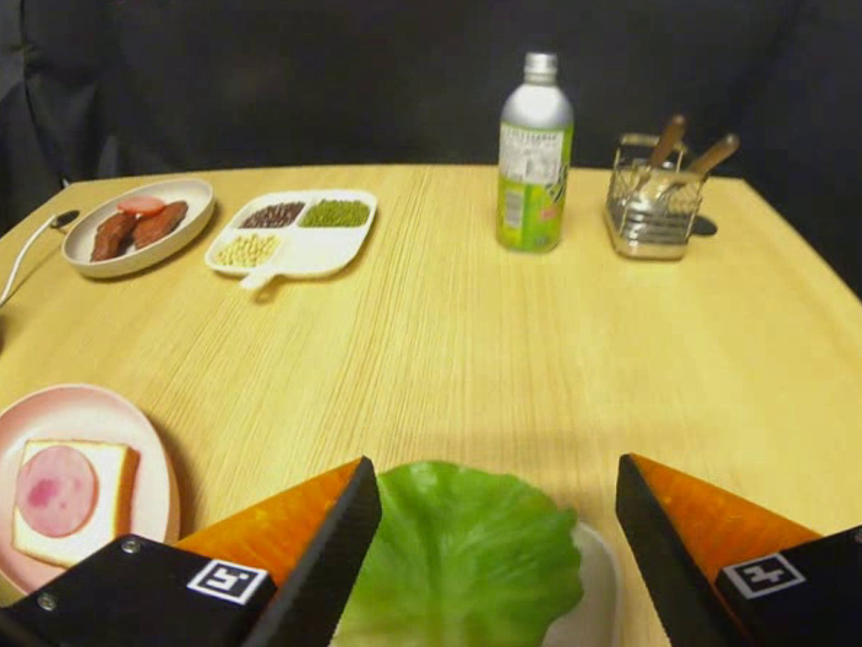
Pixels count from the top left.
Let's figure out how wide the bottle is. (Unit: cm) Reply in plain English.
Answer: A grasp on the bottle requires a jaw opening of about 6.0 cm.
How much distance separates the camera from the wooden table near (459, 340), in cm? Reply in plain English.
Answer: From the lens, the wooden table is about 33.6 cm away.
